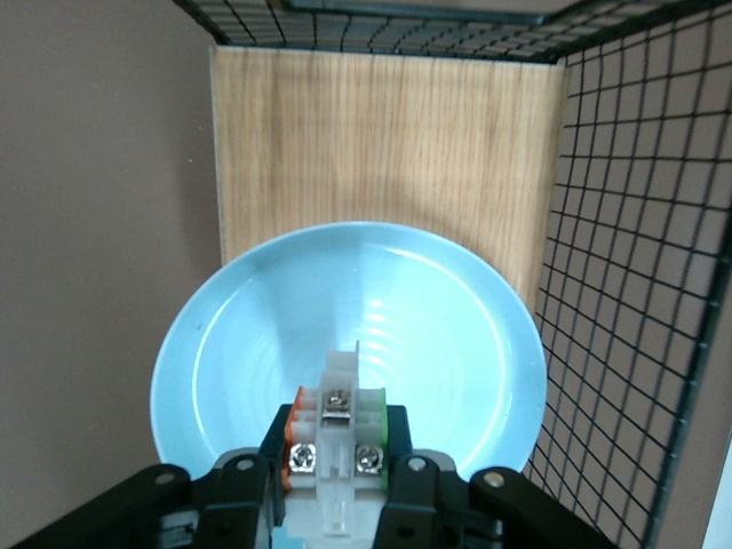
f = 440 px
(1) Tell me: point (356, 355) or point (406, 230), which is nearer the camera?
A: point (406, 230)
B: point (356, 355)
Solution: B
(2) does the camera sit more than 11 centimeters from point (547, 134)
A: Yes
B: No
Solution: A
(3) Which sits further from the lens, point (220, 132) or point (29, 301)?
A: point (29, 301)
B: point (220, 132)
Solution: A
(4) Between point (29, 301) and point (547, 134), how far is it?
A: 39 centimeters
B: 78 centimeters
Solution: A
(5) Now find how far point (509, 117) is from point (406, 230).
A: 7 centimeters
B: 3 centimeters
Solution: A
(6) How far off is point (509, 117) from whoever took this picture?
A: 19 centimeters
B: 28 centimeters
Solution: A
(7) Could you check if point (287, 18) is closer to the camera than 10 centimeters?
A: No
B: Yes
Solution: A
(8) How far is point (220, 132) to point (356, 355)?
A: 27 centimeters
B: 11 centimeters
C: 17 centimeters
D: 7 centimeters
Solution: B
